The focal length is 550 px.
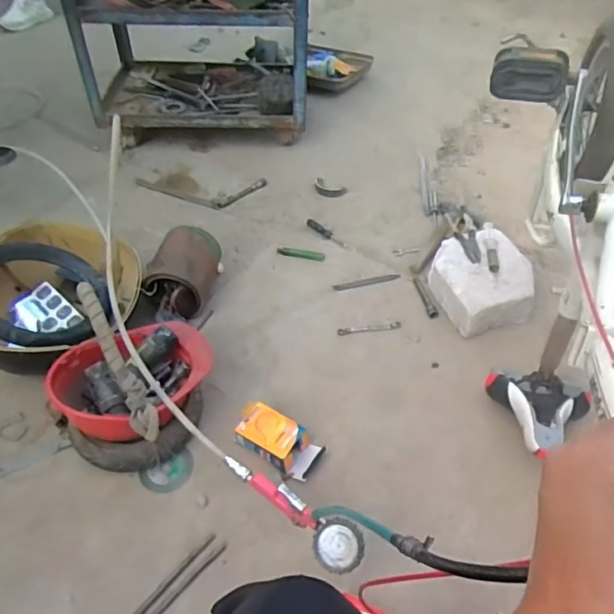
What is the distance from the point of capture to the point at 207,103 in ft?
5.686

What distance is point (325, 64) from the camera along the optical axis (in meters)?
2.070

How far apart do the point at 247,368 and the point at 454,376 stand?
0.422m

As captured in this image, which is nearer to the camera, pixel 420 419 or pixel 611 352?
pixel 611 352

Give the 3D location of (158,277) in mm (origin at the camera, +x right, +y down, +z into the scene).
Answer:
(-318, -63, 1172)

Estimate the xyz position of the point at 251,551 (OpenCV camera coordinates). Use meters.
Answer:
(-0.091, 0.400, 0.894)

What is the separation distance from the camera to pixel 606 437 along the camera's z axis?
23.3 cm

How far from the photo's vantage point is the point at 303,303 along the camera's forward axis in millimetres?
1229

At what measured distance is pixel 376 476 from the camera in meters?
0.988

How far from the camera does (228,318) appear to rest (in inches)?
47.08

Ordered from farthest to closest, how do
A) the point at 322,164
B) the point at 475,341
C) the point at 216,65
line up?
the point at 216,65
the point at 322,164
the point at 475,341

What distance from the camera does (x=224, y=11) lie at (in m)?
1.506

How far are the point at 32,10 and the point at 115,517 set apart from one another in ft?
7.528

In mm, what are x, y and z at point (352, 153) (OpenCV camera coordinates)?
(147, -492, 1748)

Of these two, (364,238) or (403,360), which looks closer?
(403,360)

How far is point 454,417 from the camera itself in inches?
41.71

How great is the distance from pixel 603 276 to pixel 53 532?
3.007ft

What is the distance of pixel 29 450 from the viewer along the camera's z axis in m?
1.053

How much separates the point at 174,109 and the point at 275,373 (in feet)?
3.415

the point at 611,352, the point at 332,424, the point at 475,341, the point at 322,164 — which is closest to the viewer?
the point at 611,352

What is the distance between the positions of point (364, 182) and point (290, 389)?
77.5 cm

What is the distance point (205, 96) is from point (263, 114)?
19.8 centimetres
